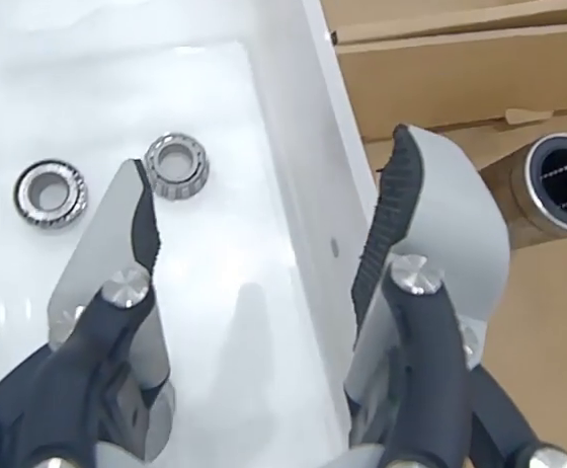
Say how far the surface at (376, 43) is from the surface at (179, 49). No need to be exact. 13 cm.
Measure the bearings located at (52, 192) to the surface at (201, 372), straight line. No need to be exact. 13 cm.
Of the surface at (318, 181) and the surface at (179, 49), which sits deeper in the scene? The surface at (179, 49).
For this image, determine the depth of the bearings located at (52, 192). No need to be exact. 26 cm.
So how far away from us is the surface at (221, 329) in this picture? No need to be exact. 27 cm.
Calculate the distance from the surface at (309, 366) to the surface at (208, 267). No need to be exact. 8 cm.
So how far away from us is the surface at (376, 43) in this picture? No need to be exact. 24 cm.
